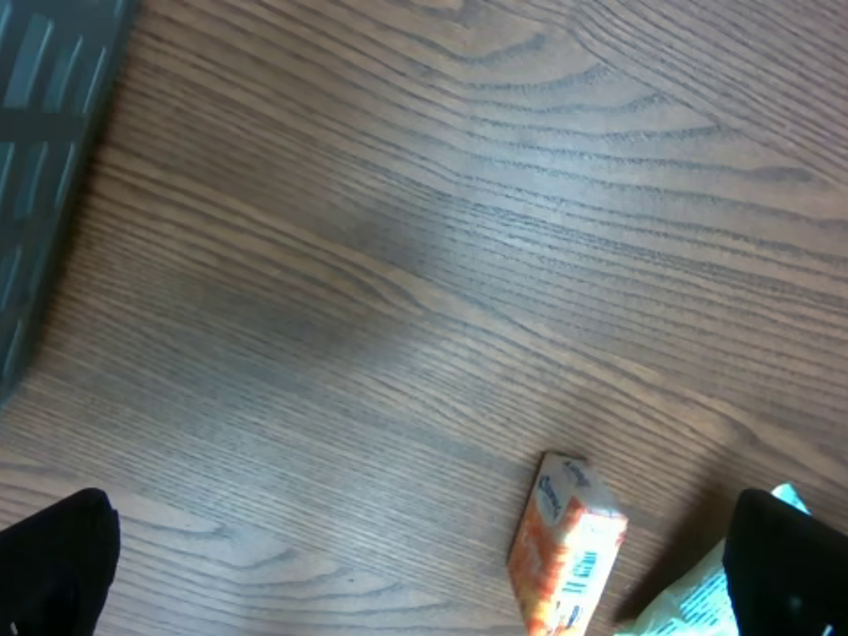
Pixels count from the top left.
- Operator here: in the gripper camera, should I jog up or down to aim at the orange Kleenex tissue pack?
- To face the orange Kleenex tissue pack head-on, the arm should shift in its camera frame down.
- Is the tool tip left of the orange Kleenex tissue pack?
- Yep
